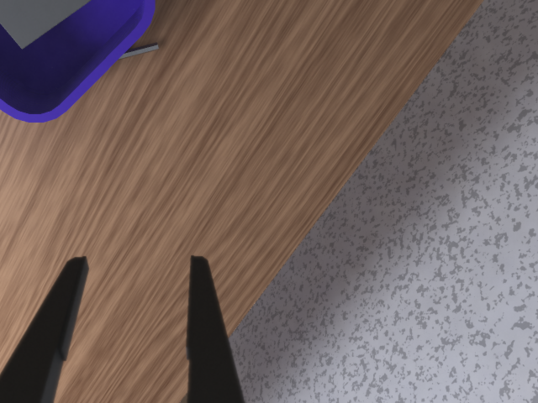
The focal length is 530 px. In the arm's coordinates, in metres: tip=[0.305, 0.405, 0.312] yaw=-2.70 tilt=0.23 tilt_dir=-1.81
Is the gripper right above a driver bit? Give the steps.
Driver bit: pixel (139, 50)
Going straight down, the gripper lands at: (131, 33)
Offset right in the picture ≈ 0.004 m
Offset up in the picture ≈ -0.022 m
Picture right, in the arm's axes = (cos(yaw), sin(yaw)) = (cos(-2.70), sin(-2.70)) = (-0.904, -0.427)
Picture up, in the arm's axes = (-sin(yaw), cos(yaw)) = (0.427, -0.904)
Move = offset right × picture right + offset up × picture up = 0.004 × (-0.904, -0.427) + (-0.022) × (0.427, -0.904) = (-0.013, 0.018) m
New position = tip + move = (0.305, 0.405) + (-0.013, 0.018) = (0.292, 0.423) m
Length of the move = √((-0.013)² + 0.018²) = 0.022 m
Lined up (within 0.02 m)? 0.022 ≥ 0.02, so no
